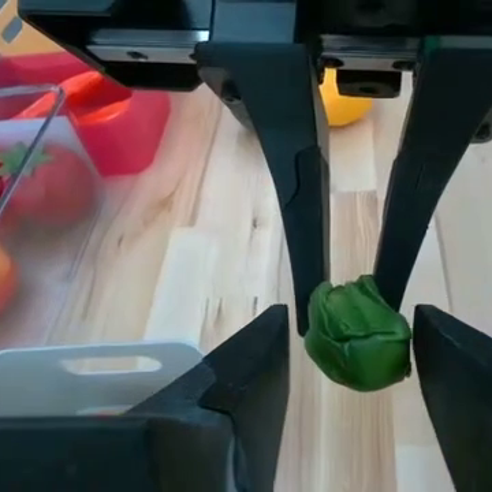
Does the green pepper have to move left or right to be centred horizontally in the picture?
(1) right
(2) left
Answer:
(2)
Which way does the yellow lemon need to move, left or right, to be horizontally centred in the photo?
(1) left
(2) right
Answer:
(1)
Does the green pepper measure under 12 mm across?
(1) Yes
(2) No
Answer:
(2)
